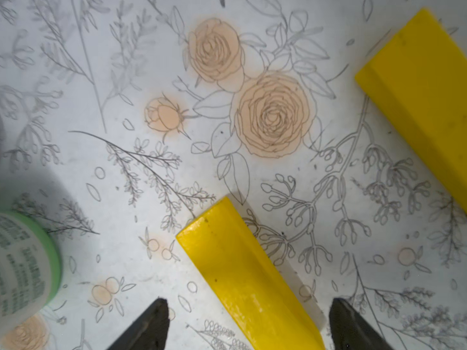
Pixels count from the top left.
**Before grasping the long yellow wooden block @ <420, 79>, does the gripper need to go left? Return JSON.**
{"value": false}

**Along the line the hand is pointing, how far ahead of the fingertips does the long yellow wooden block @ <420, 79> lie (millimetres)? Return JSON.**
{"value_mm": 36}

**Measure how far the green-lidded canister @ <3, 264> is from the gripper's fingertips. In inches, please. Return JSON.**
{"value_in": 4.7}

